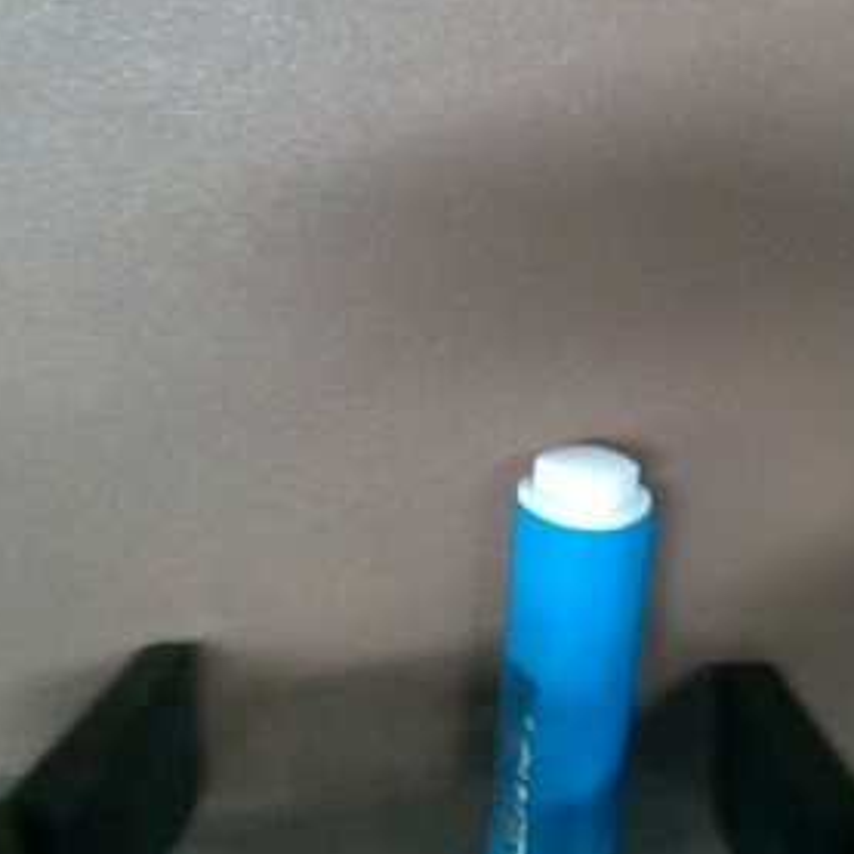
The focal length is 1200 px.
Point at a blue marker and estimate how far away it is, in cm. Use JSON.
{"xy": [568, 729], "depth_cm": 13.8}
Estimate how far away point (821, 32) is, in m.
0.136
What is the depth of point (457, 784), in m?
0.149
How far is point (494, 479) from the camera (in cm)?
14.4
